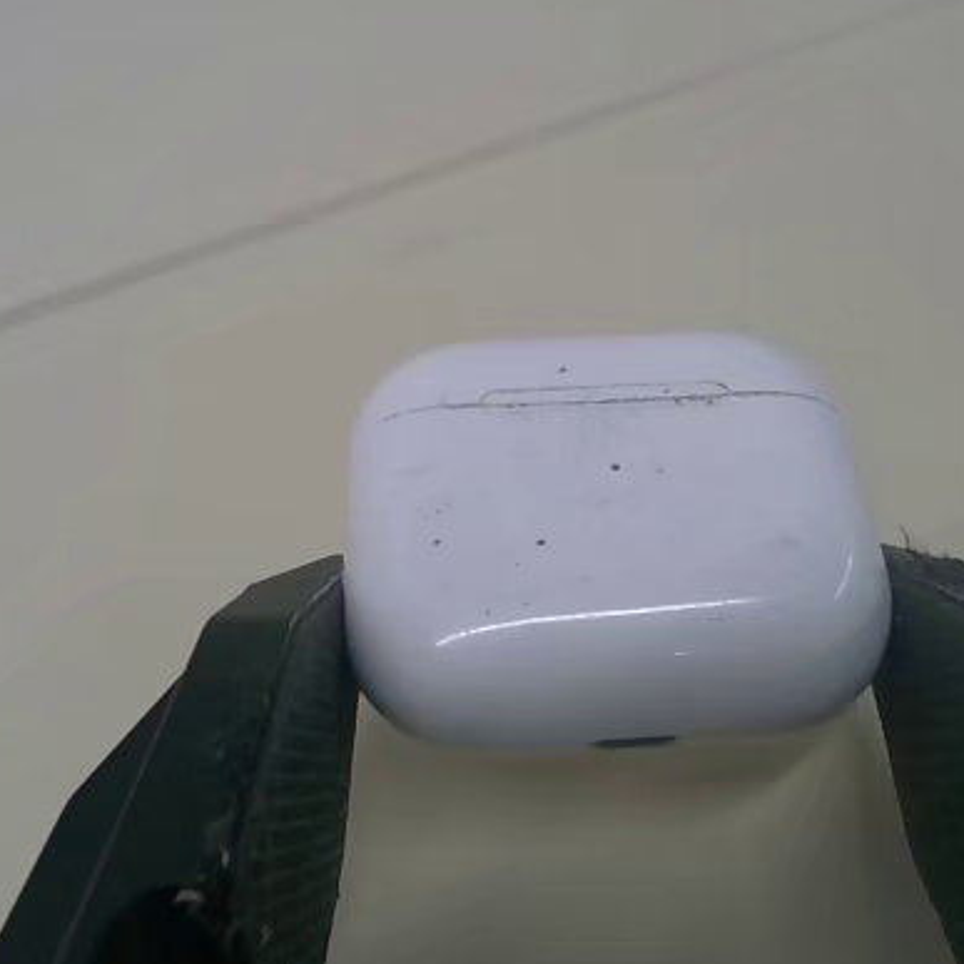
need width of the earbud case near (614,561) roughly 1.9 in
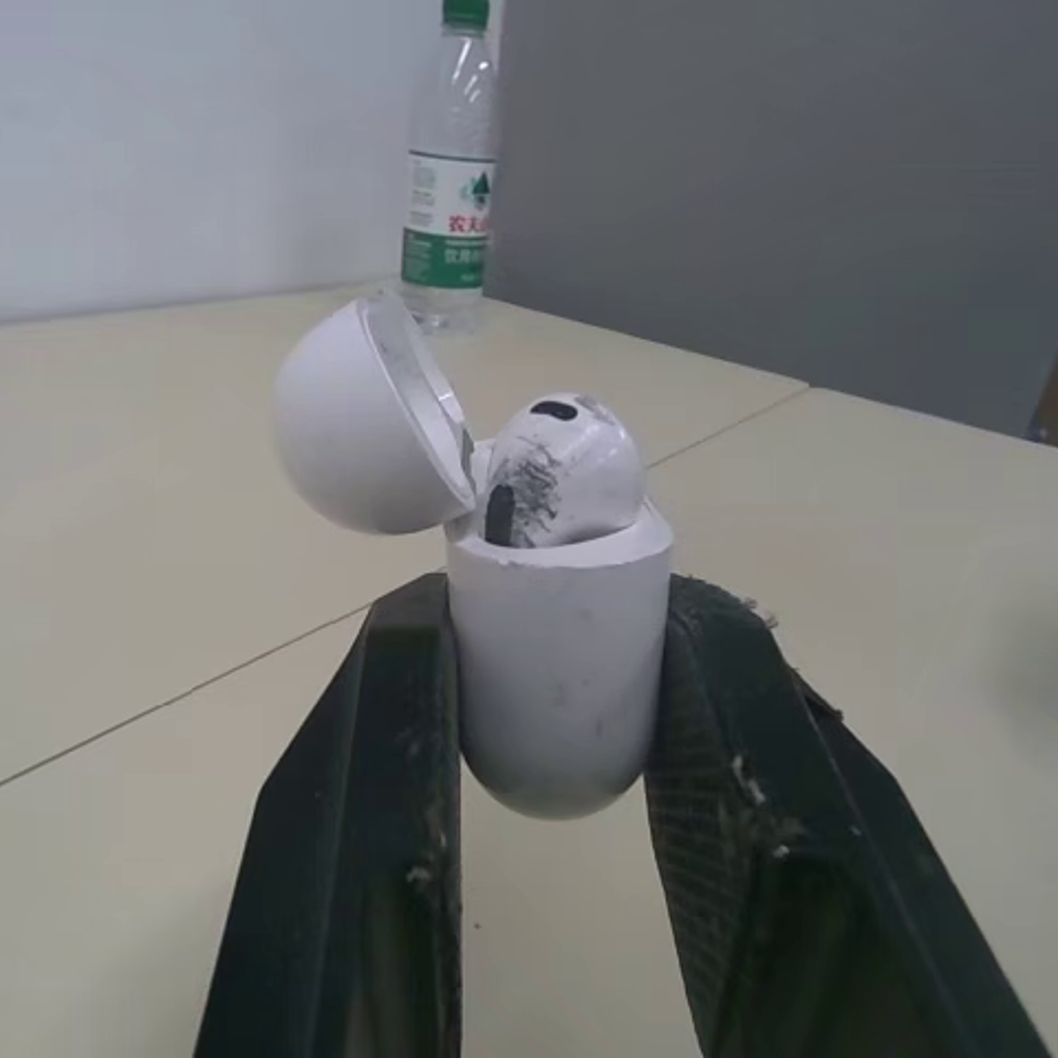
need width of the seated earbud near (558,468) roughly 0.5 in
